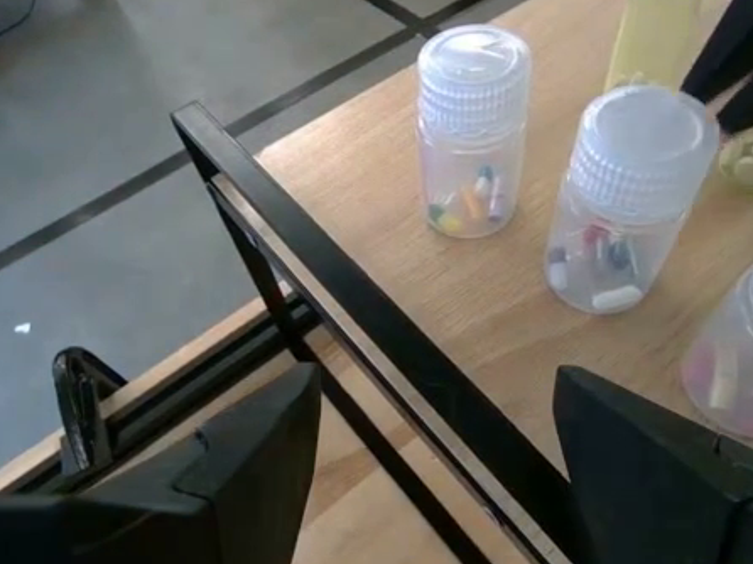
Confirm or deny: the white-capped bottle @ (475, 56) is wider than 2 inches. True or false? false
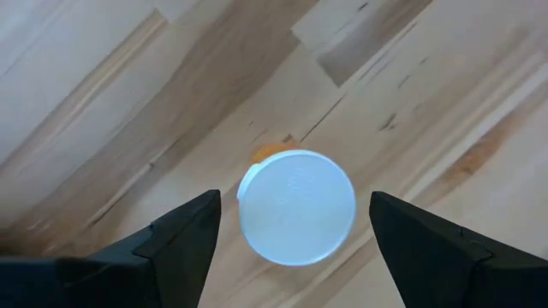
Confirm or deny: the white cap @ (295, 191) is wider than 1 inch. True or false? true
